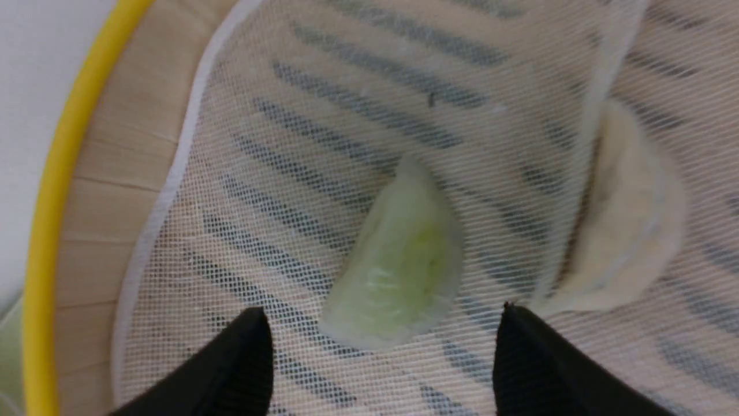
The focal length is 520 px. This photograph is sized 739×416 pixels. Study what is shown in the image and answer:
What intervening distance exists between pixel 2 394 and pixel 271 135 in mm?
148

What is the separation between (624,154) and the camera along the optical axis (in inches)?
5.21

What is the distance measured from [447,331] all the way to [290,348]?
0.151 feet

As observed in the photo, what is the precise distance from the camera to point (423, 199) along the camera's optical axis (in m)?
0.140

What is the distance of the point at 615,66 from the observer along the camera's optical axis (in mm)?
136

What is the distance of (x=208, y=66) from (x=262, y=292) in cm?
7.5

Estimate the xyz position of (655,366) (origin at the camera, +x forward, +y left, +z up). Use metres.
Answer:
(0.129, -0.070, -0.037)

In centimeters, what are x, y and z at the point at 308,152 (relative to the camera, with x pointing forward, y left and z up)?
(15.8, 1.9, 1.9)

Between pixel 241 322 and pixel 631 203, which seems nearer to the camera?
pixel 241 322

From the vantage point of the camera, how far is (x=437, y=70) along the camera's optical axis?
151mm

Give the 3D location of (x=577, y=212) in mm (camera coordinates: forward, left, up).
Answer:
(134, -53, 1)

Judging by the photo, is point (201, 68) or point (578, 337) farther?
point (201, 68)

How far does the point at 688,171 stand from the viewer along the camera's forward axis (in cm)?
13.1

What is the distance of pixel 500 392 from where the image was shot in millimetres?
112

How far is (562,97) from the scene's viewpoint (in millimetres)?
138

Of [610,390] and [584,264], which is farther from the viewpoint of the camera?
[584,264]

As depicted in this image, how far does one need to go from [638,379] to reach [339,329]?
0.078 metres

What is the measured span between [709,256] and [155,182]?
0.517 feet

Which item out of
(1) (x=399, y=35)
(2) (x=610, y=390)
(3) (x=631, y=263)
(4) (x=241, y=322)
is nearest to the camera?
(2) (x=610, y=390)

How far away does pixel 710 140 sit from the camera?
0.430 feet

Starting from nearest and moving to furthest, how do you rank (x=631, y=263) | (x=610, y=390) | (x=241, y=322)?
(x=610, y=390)
(x=241, y=322)
(x=631, y=263)

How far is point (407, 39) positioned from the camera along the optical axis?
0.506 ft

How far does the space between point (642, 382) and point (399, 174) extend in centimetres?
8.1
